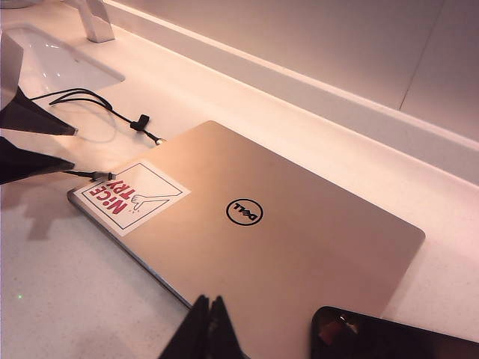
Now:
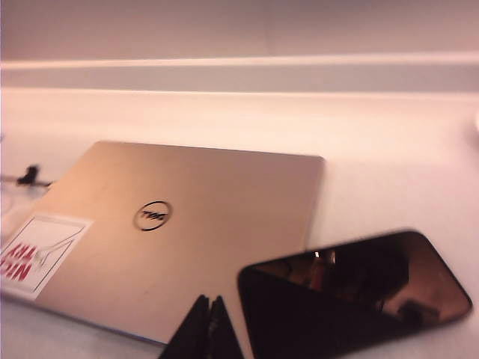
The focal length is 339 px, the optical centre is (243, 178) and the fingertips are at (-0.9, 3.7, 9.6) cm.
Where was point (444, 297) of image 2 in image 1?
out of view
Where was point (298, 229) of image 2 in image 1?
[383, 294]
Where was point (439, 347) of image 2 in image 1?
out of view
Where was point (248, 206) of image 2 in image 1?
[338, 247]
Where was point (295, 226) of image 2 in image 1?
[381, 290]
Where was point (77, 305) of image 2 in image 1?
[157, 260]
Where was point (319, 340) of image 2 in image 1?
out of view
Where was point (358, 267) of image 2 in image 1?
out of view
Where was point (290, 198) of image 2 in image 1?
[382, 259]
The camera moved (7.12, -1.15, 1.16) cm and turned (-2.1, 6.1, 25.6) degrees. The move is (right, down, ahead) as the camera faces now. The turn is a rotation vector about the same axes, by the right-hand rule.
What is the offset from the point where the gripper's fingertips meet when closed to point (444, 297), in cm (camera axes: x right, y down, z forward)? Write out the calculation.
Same point in image 1: out of view, so can't triangulate
Depth by eye ≈ 25.4 cm
Right of the camera ≈ 14.9 cm
Down from the camera ≈ 8.8 cm
From the fingertips = (right, down, depth) - fingertips = (14.9, 8.8, 25.4) - (-0.9, 3.7, 9.6) = (15.8, 5.1, 15.8) cm
If I closed now, would that point be between the fingertips? no
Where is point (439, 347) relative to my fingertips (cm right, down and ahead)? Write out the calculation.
Same point in image 1: out of view, so can't triangulate
Depth by eye ≈ 24.0 cm
Right of the camera = (x - centre x) * depth / focal length = (439 - 243) * 24.0 / 339 = 13.9 cm
Down from the camera = (y - centre y) * depth / focal length = (347 - 178) * 24.0 / 339 = 12.0 cm
From the fingertips = (right, down, depth) - fingertips = (13.9, 12.0, 24.0) - (-0.9, 3.7, 9.6) = (14.8, 8.3, 14.4) cm
If I closed now, would that point be between the fingertips? no
